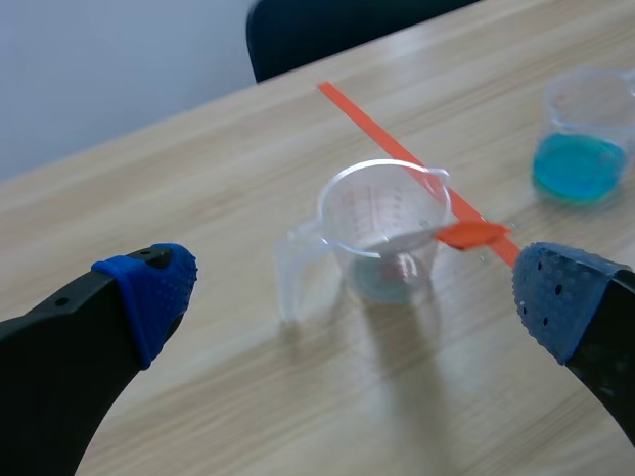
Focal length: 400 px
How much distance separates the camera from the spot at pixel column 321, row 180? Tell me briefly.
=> Depth: 45 centimetres.
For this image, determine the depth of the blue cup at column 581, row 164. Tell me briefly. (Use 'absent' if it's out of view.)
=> 35 centimetres, roughly.
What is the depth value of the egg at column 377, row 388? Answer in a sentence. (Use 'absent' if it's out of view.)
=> absent
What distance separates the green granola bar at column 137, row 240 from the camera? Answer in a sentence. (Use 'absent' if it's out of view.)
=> absent
